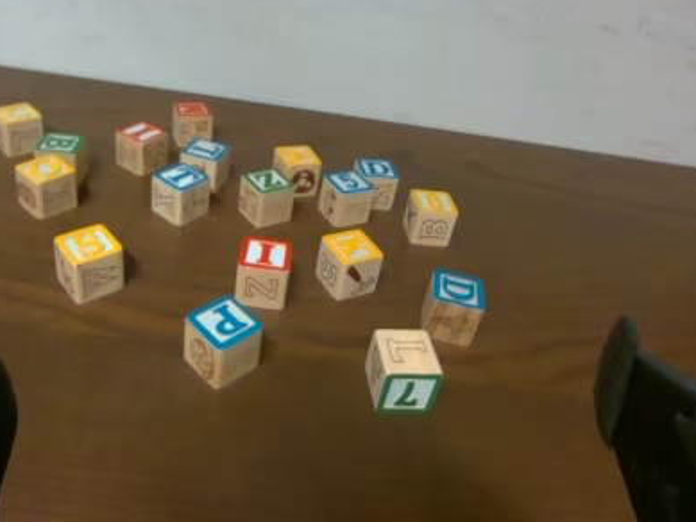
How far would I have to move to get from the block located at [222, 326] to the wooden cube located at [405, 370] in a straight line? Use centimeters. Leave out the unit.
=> 9.3
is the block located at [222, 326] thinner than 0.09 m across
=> Yes
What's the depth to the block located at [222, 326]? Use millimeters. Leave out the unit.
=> 293
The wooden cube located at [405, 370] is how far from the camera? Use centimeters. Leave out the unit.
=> 28.4
